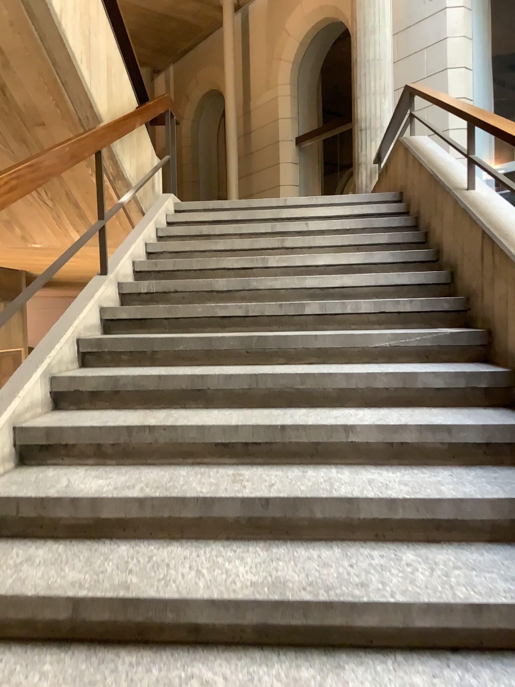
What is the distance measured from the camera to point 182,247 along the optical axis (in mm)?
3973

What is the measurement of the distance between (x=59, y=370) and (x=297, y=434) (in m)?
1.16

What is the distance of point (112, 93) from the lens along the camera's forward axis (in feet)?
12.5

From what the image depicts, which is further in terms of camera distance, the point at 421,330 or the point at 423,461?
the point at 421,330

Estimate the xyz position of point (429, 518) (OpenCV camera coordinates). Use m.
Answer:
(0.52, 0.55, 1.72)

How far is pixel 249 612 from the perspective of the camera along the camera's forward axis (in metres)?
1.44

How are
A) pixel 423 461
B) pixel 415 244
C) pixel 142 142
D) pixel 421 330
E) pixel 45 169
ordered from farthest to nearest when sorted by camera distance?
pixel 142 142
pixel 415 244
pixel 421 330
pixel 45 169
pixel 423 461

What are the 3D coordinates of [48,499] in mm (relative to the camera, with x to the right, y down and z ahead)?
(-664, 520, 1825)

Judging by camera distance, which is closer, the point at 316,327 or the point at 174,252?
the point at 316,327

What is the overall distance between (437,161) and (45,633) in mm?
3725

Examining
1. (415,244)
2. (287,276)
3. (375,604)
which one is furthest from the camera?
(415,244)

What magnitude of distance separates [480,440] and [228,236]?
256cm

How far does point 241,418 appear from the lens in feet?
7.21

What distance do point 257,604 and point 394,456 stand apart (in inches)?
33.1

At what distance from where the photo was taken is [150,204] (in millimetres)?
4574

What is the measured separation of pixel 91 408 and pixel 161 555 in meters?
0.92

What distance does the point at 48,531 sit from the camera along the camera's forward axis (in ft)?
5.99

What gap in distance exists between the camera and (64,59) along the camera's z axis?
11.3 ft

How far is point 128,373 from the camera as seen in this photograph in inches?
102

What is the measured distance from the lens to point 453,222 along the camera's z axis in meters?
3.19

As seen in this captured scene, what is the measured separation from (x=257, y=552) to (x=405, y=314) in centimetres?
169

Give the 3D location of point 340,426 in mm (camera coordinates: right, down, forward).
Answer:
(308, 331, 2090)

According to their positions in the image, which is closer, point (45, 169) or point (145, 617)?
point (145, 617)
